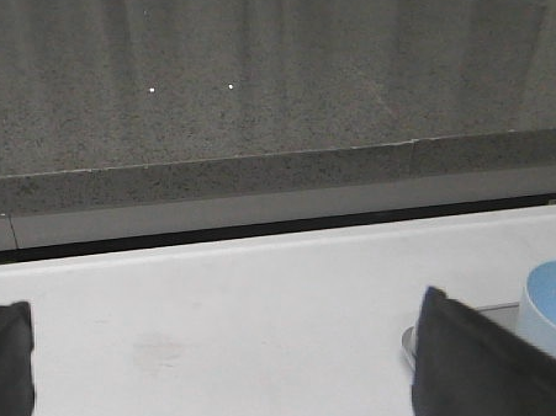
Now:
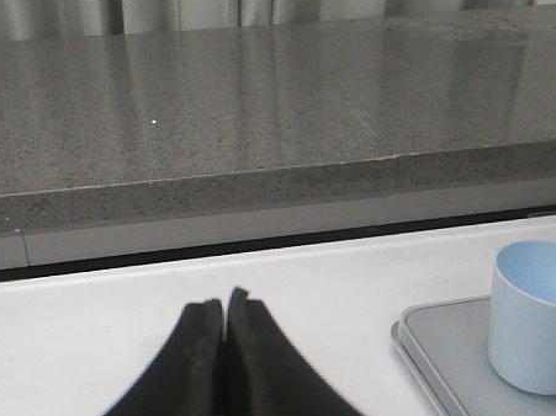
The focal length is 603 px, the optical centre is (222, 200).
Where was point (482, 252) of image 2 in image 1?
[500, 245]
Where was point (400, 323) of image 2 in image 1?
[413, 330]
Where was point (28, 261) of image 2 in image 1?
[16, 244]
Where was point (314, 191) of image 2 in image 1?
[324, 177]
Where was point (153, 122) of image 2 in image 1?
[151, 90]
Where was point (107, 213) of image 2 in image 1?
[100, 198]
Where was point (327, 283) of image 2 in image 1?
[333, 277]
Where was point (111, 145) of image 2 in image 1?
[105, 118]
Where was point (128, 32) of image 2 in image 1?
out of view
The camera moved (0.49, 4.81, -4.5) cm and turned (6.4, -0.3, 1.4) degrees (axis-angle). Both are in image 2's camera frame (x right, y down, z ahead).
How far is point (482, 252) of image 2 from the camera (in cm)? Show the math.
Match in image 1: (500, 245)
Lens distortion: small
With the camera's turn undone = (500, 245) rotated by (-6.4, 0.3, -1.4) degrees = (510, 307)
Parallax in y = 307 - 252 = 55 px
Pixels from centre = 307 - 200 = 107 px
Depth = (focal length * move down - pixels from centre * move ahead) / parallax = (603 * 4.81 - 107 * (-4.5)) / 55 = (2900.43 - (-481.5)) / 55 = 3381.93 / 55 = 61.5 cm
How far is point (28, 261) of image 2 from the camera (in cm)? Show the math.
Match in image 1: (16, 244)
Lens distortion: small
With the camera's turn undone = (16, 244) rotated by (-6.4, 0.3, -1.4) degrees = (18, 318)
Parallax in y = 318 - 261 = 57 px
Pixels from centre = 318 - 200 = 118 px
Depth = (focal length * move down - pixels from centre * move ahead) / parallax = (603 * 4.81 - 118 * (-4.5)) / 57 = (2900.43 - (-531)) / 57 = 3431.43 / 57 = 60.2 cm
